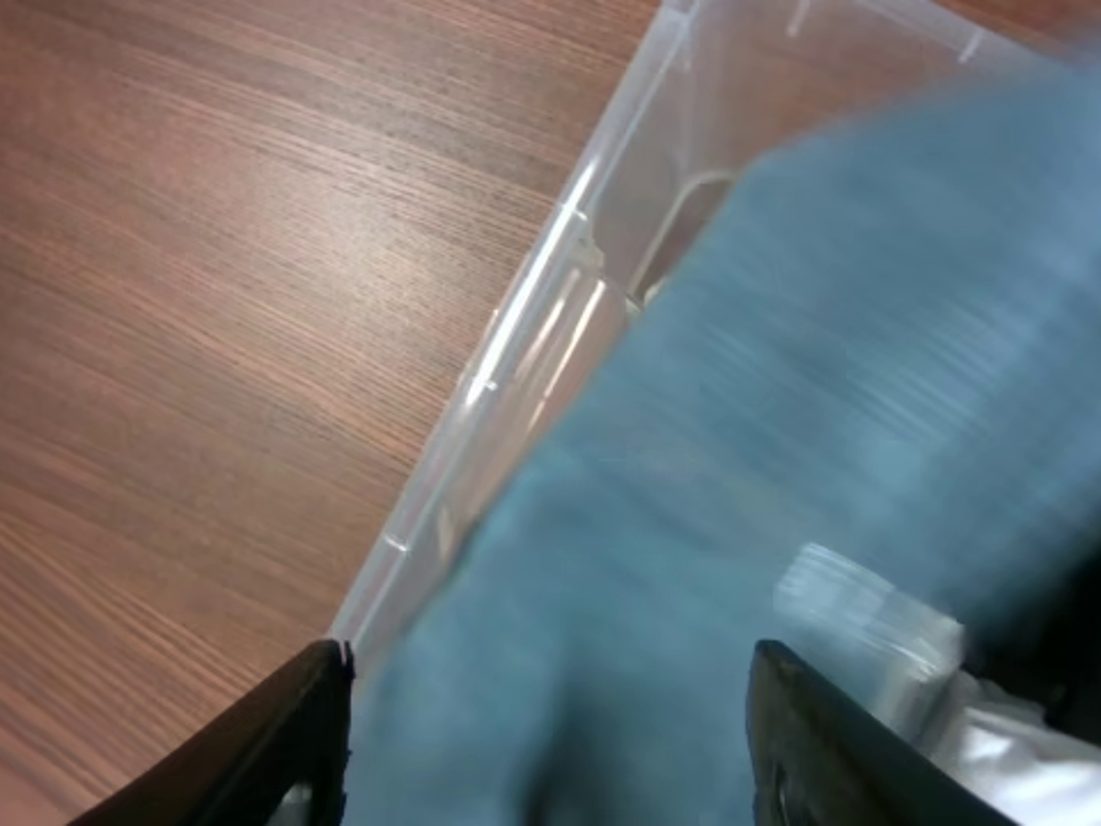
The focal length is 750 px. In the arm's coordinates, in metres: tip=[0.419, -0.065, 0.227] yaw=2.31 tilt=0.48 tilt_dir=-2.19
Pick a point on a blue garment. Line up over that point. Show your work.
Blue garment: pixel (948, 352)
Where the gripper would land: (600, 532)
Error right in the picture ≈ 0.095 m
Error up in the picture ≈ 0.053 m
Picture right, in the arm's axes = (cos(yaw), sin(yaw)) = (cos(2.31), sin(2.31)) = (-0.674, 0.739)
Picture up, in the arm's axes = (-sin(yaw), cos(yaw)) = (-0.739, -0.674)
Move = error right × picture right + error up × picture up = 0.095 × (-0.674, 0.739) + 0.053 × (-0.739, -0.674) = (-0.103, 0.034) m
Target = tip + move = (0.419, -0.065) + (-0.103, 0.034) = (0.316, -0.031) m
Length of the move = √((-0.103)² + 0.034²) = 0.108 m
Already lined up (within 0.02 m)? 0.108 ≥ 0.02, so no
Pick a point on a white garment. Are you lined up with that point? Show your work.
White garment: pixel (1044, 776)
Where the gripper would land: (600, 532)
Error right in the picture ≈ 0.133 m
Error up in the picture ≈ -0.071 m
Picture right, in the arm's axes = (cos(yaw), sin(yaw)) = (cos(2.31), sin(2.31)) = (-0.674, 0.739)
Picture up, in the arm's axes = (-sin(yaw), cos(yaw)) = (-0.739, -0.674)
Move = error right × picture right + error up × picture up = 0.133 × (-0.674, 0.739) + (-0.071) × (-0.739, -0.674) = (-0.037, 0.146) m
Target = tip + move = (0.419, -0.065) + (-0.037, 0.146) = (0.382, 0.081) m
Length of the move = √((-0.037)² + 0.146²) = 0.151 m
Lined up (within 0.02 m)? 0.151 ≥ 0.02, so no
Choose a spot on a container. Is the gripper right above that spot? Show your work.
Container: pixel (748, 67)
Where the gripper would land: (600, 532)
Error right in the picture ≈ 0.058 m
Error up in the picture ≈ 0.187 m
Picture right, in the arm's axes = (cos(yaw), sin(yaw)) = (cos(2.31), sin(2.31)) = (-0.674, 0.739)
Picture up, in the arm's axes = (-sin(yaw), cos(yaw)) = (-0.739, -0.674)
Move = error right × picture right + error up × picture up = 0.058 × (-0.674, 0.739) + 0.187 × (-0.739, -0.674) = (-0.177, -0.083) m
Target = tip + move = (0.419, -0.065) + (-0.177, -0.083) = (0.242, -0.148) m
Length of the move = √((-0.177)² + (-0.083)²) = 0.195 m
Lined up (within 0.02 m)? 0.195 ≥ 0.02, so no
